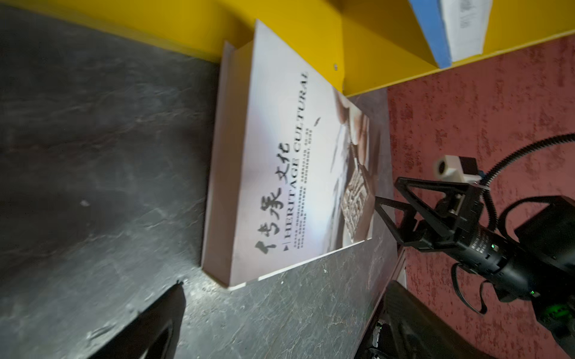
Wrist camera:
how much distance between gripper fingers and the white book at pixel column 292, row 199
No need to be exact. Spell it out.
Eighty-six millimetres

